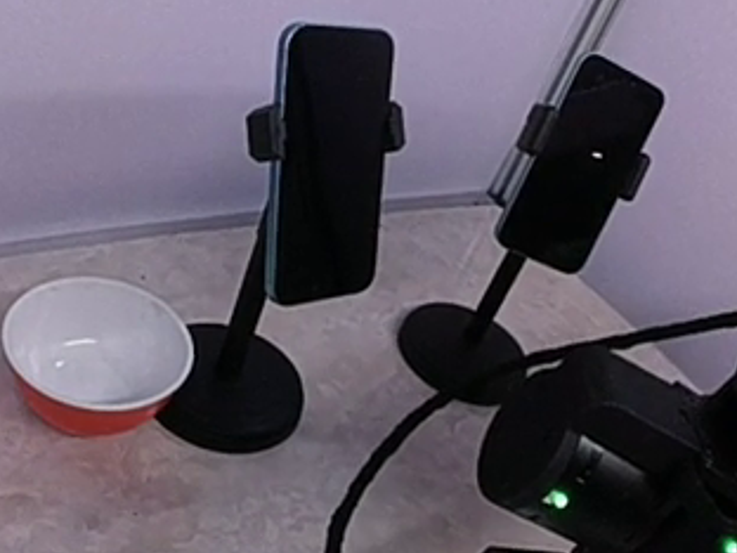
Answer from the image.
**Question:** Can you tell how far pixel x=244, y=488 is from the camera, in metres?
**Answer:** 0.500 metres.

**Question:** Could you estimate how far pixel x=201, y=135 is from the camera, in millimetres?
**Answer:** 697 millimetres.

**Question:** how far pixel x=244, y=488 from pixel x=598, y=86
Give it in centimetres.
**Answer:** 34.1 centimetres.

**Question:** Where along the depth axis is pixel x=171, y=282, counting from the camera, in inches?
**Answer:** 25.2 inches.

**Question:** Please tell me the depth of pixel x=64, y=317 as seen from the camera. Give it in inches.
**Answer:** 20.1 inches.

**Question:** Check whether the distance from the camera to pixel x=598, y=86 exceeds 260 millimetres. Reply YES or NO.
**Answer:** YES.

